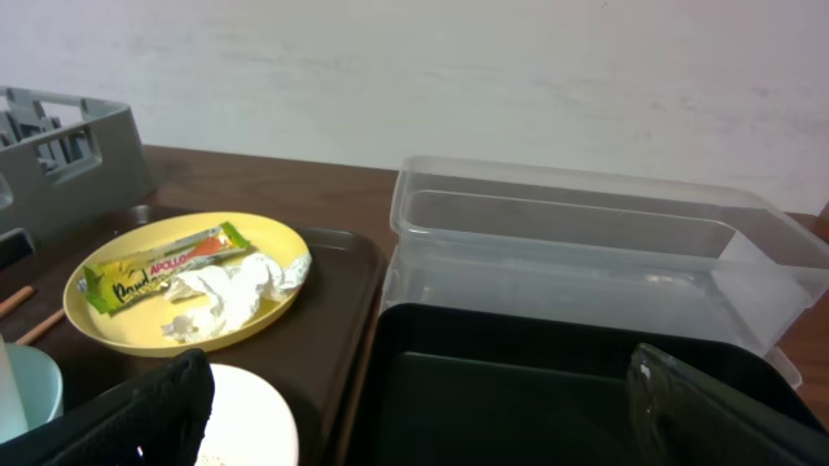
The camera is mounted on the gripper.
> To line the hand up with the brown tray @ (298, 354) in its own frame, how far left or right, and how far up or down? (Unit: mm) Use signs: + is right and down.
(-83, 139)
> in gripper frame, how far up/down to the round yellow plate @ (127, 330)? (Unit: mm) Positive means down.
123
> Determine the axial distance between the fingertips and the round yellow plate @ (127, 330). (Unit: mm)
176
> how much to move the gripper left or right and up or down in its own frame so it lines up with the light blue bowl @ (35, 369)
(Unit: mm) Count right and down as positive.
(-205, 92)
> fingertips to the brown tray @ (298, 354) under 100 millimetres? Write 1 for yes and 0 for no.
0
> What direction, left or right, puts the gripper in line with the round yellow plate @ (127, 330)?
left
